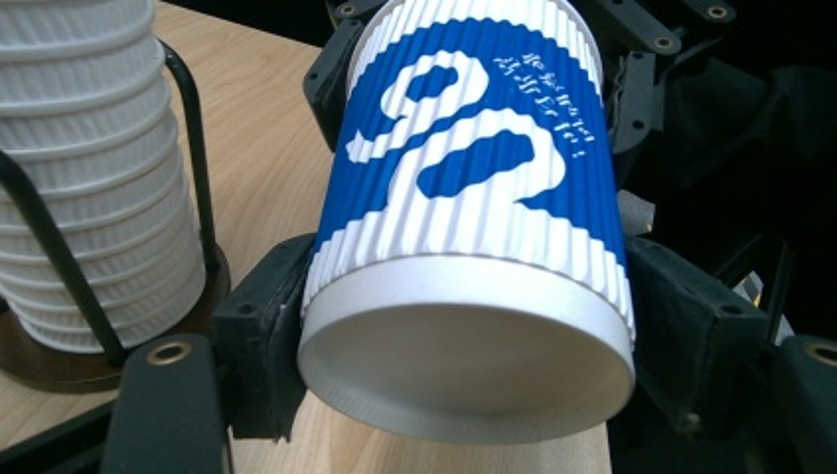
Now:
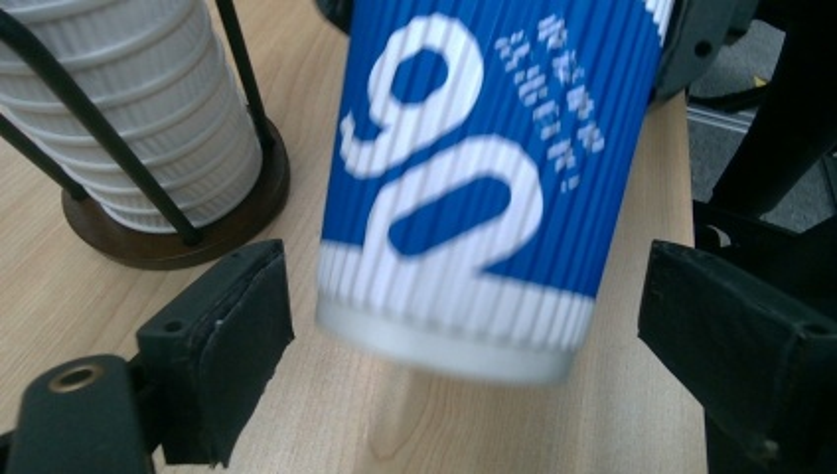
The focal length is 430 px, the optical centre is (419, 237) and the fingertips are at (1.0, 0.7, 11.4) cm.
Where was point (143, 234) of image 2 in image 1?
[63, 353]
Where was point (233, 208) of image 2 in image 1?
[168, 329]
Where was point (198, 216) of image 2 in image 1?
[130, 336]
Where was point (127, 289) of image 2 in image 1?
[27, 416]
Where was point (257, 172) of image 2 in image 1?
[198, 295]
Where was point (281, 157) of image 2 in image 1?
[224, 279]
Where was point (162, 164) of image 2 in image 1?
[108, 285]
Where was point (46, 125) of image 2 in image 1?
[1, 244]
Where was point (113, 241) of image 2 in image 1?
[24, 361]
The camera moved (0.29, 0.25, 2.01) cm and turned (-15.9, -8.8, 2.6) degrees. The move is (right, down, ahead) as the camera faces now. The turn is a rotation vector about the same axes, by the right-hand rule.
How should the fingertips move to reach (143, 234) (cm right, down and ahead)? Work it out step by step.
In image 1: (63, 353)
Lens distortion: small
With the camera's turn undone = (63, 353) rotated by (15.9, 8.8, -2.6) degrees = (175, 238)
Parallax in x = 175 - 143 = 32 px
Pixels from centre = 175 - 419 = -244 px
Depth = (focal length × move right - pixels from centre × move ahead) / parallax = (430 × 0.29 - (-244) × 2.01) / 32 = (124.7 - (-490.44)) / 32 = 615.14 / 32 = 19.2 cm
Right of the camera ≈ -12.5 cm
Down from the camera ≈ -0.2 cm
From the fingertips = (right, down, depth) - fingertips = (-12.5, -0.2, 19.2) - (1.0, 0.7, 11.4) = (-13.5, -0.9, 7.8) cm
Between the fingers? no
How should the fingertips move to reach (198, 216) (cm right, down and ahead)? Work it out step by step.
In image 1: (130, 336)
Lens distortion: small
With the camera's turn undone = (130, 336) rotated by (15.9, 8.8, -2.6) degrees = (225, 222)
Parallax in x = 225 - 198 = 27 px
Pixels from centre = 225 - 419 = -194 px
Depth = (focal length × move right - pixels from centre × move ahead) / parallax = (430 × 0.29 - (-194) × 2.01) / 27 = (124.7 - (-389.94)) / 27 = 514.64 / 27 = 19.1 cm
Right of the camera = (x - centre x) × depth / focal length = (198 - 419) × 19.1 / 430 = -9.8 cm
Down from the camera = (y - centre y) × depth / focal length = (216 - 237) × 19.1 / 430 = -0.9 cm
From the fingertips = (right, down, depth) - fingertips = (-9.8, -0.9, 19.1) - (1.0, 0.7, 11.4) = (-10.8, -1.6, 7.7) cm
Between the fingers? no
